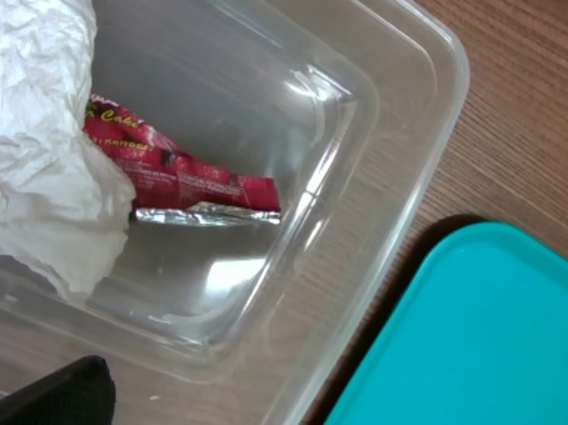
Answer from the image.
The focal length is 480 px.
distance from camera to the surface at column 309, row 148: 26.6 centimetres
3D distance between the surface at column 309, row 148 and the surface at column 343, row 330: 12.2 centimetres
est. distance the surface at column 352, row 139 to the surface at column 358, row 74: 3.6 centimetres
the surface at column 343, row 330 distance to camera: 17.2 centimetres
the surface at column 174, row 354 depth value: 26.8 centimetres
distance camera to the surface at column 420, row 206: 28.0 centimetres
camera depth of the surface at column 352, row 139: 26.9 centimetres
